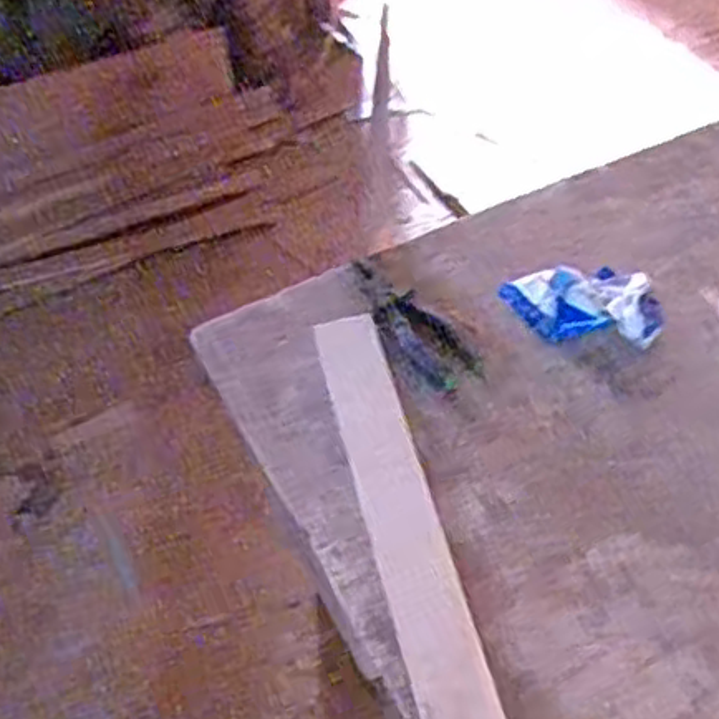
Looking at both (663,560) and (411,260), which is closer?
(663,560)

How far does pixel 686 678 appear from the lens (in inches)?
25.15

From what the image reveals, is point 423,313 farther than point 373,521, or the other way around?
point 423,313

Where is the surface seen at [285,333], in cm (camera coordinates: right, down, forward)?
(-6.7, -2.3, 85.2)

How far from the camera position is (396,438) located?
0.772 metres

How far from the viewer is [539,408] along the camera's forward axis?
793 millimetres

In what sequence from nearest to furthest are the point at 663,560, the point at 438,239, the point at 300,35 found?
the point at 663,560 → the point at 438,239 → the point at 300,35

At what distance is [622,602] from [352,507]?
0.210m

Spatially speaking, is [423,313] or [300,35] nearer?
[423,313]

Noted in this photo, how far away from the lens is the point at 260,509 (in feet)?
2.514

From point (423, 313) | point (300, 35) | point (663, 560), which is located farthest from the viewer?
point (300, 35)

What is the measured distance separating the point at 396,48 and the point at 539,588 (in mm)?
1823

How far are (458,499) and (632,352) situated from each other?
20.8 centimetres

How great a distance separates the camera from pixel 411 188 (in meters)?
2.055

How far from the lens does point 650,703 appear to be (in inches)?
24.85

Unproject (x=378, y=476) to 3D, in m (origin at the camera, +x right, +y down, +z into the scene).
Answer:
(0.015, 0.093, 0.752)

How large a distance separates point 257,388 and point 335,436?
0.343 feet

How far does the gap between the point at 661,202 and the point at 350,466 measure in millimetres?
437

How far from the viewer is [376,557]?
0.705 metres

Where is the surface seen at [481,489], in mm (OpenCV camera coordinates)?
(96, 103, 747)

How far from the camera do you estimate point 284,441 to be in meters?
0.793

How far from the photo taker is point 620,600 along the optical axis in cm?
68.0

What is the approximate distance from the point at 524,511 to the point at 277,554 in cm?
19.4
